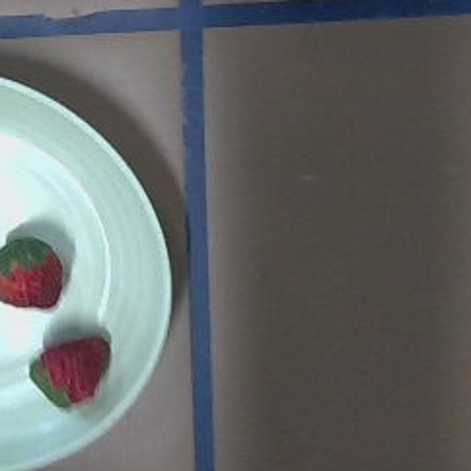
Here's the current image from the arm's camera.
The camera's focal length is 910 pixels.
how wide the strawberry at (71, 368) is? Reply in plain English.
About 35 millimetres, judging by the image.
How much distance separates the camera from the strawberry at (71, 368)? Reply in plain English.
Estimated at 403 millimetres.
